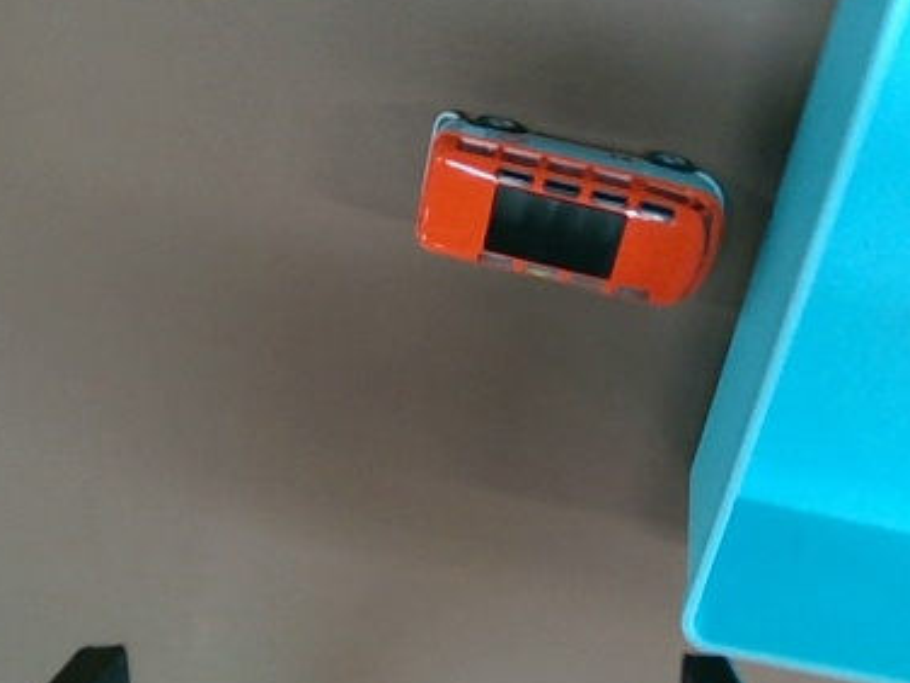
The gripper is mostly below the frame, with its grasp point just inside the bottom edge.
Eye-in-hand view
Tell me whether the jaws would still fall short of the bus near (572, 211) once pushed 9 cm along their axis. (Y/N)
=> Y
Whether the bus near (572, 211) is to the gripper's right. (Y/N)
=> Y
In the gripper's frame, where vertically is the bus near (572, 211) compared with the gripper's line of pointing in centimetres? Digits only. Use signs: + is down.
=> -8.4
